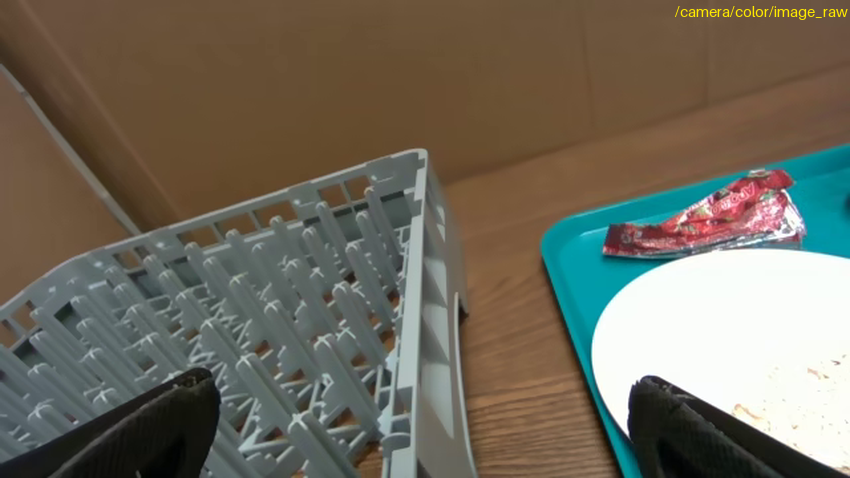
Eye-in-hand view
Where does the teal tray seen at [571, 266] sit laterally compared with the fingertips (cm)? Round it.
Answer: 13 cm to the right
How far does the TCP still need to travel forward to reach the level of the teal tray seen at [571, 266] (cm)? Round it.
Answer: 26 cm
